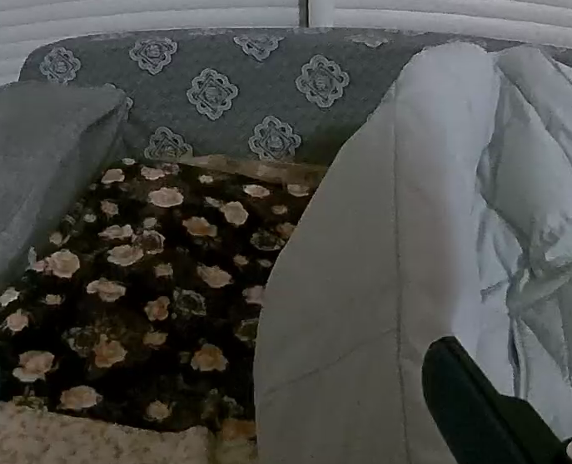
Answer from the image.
pixel (570, 53) distance from viewpoint (metres) = 0.744
viewer distance to pixel (352, 65) (metres) = 0.772
front-most of pixel (171, 259), pixel (369, 225) = pixel (369, 225)
pixel (76, 253) depth estimate (metres) = 0.570
lens-to-pixel (334, 131) distance (metres) = 0.792
